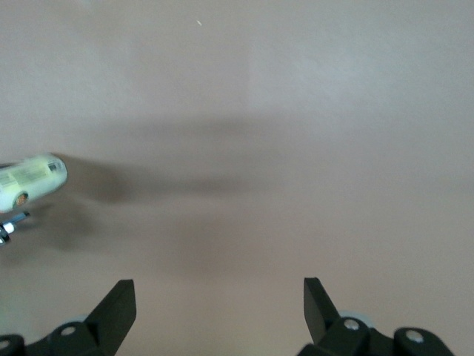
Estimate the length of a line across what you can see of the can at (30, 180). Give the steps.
True size ≈ 7.3 cm
Edges: (24, 159), (36, 199)
Apparent size = √((36 − 24)² + (199 − 159)²) = 42 px
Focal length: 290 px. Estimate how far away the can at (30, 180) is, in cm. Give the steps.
Depth = focal length × true size / apparent size = 290 × 7.3 / 42 = 50.4 cm
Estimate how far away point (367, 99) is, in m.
0.453
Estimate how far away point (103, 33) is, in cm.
48.1
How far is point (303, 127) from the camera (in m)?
0.478
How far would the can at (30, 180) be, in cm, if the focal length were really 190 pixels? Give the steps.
Depth = focal length × true size / apparent size = 190 × 7.3 / 42 = 33.0 cm
